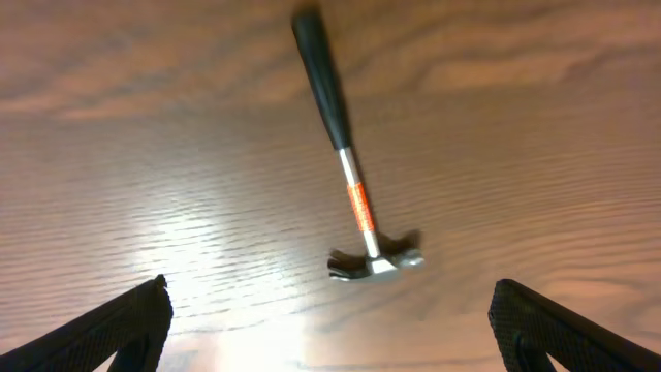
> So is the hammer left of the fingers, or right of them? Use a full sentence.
Compared with the jaws, the hammer is off to the right.
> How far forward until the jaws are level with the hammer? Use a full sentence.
In the pointing direction, the distance still to close between the jaws and the hammer is 13.3 centimeters.
